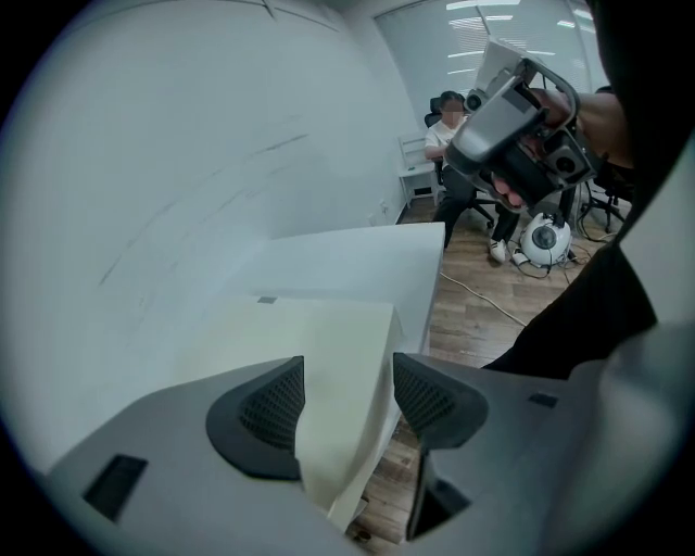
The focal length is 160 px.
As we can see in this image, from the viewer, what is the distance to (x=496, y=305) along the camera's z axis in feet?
2.455

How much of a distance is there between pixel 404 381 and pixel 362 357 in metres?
0.039

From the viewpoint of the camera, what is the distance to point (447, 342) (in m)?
0.748

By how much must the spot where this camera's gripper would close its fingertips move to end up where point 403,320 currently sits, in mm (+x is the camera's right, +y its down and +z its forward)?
(54, -2, 69)

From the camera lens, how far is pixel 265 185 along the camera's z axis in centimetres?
56.3

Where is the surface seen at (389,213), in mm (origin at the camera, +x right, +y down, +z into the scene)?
(387, -609, 1503)

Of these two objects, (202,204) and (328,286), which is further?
(202,204)

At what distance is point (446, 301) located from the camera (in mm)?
901

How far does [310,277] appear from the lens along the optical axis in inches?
12.60

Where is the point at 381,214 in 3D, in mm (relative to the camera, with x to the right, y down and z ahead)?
(285, -544, 1376)

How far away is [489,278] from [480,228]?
58.2 centimetres

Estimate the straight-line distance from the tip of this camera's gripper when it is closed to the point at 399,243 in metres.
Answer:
0.218

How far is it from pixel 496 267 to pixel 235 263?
1.457 m

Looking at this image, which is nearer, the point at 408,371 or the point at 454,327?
the point at 408,371

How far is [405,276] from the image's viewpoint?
22.4cm

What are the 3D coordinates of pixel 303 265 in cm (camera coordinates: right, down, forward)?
(-10.2, -2.4, 35.9)

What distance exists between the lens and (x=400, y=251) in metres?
0.264

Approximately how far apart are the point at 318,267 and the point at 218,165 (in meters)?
0.532

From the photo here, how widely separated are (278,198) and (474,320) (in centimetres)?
114.3

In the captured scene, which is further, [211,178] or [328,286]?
[211,178]

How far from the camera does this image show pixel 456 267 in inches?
40.49

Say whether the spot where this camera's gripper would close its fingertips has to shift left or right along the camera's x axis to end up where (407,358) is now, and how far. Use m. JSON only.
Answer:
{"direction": "right", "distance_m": 0.024}

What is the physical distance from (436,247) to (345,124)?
1196 mm

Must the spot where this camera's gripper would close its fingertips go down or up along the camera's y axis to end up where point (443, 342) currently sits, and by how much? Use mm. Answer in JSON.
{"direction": "down", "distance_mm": 295}

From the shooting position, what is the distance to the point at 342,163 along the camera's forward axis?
91.1cm

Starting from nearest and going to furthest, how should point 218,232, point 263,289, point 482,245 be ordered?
point 263,289 < point 218,232 < point 482,245

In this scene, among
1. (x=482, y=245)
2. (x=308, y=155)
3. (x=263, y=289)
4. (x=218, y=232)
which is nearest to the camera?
(x=263, y=289)
